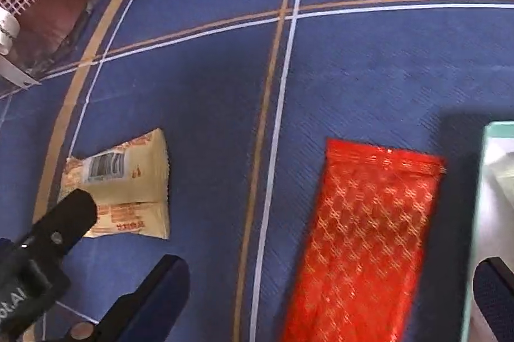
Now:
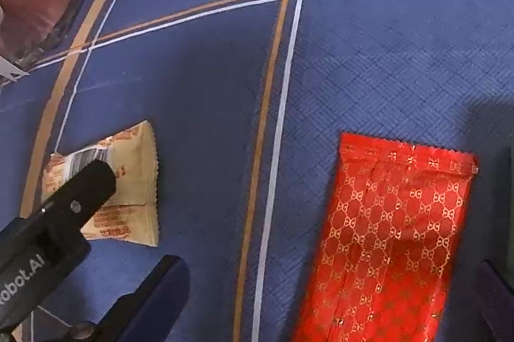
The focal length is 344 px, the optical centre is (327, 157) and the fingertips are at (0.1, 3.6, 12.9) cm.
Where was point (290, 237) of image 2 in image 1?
[285, 228]
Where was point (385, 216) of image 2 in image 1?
[365, 210]
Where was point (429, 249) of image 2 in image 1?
[402, 237]
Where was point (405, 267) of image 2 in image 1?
[381, 252]
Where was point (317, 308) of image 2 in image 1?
[307, 289]
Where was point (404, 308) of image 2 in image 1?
[381, 287]
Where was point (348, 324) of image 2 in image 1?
[333, 301]
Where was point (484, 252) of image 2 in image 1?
[452, 240]
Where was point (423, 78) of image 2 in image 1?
[400, 91]
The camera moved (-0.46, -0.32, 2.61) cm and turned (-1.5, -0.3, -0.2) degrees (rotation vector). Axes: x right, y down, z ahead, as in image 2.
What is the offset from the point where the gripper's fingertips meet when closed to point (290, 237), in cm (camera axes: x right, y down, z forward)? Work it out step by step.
Same point in image 1: (285, 228)
Lens distortion: small
With the camera's turn undone = (285, 228) rotated by (1.5, 0.3, 0.2) degrees = (287, 218)
Disparity in y = 218 - 237 = -19 px
Pixels from centre = 218 - 157 = 61 px
Depth = (focal length · move down - pixels from centre · move ahead) / disparity = (344 · (-0.32) - 61 · 2.61) / (-19) = (-110.08 - 159.21) / (-19) = -269.29 / (-19) = 14.2 cm
Right of the camera = (x - centre x) · depth / focal length = (290 - 327) · 14.2 / 344 = -1.5 cm
Down from the camera = (y - centre y) · depth / focal length = (237 - 157) · 14.2 / 344 = 3.3 cm
From the fingertips = (right, down, depth) - fingertips = (-1.5, 3.3, 14.2) - (0.1, 3.6, 12.9) = (-1.6, -0.3, 1.3) cm
Between the fingers? maybe
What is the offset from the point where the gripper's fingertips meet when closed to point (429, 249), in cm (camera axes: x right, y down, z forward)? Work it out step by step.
Same point in image 1: (402, 237)
Lens distortion: too large to triangulate
Estimated depth ≈ 12.4 cm
Right of the camera ≈ 3.9 cm
Down from the camera ≈ 3.5 cm
From the fingertips = (right, down, depth) - fingertips = (3.9, 3.5, 12.4) - (0.1, 3.6, 12.9) = (3.8, -0.1, -0.5) cm
Between the fingers? maybe
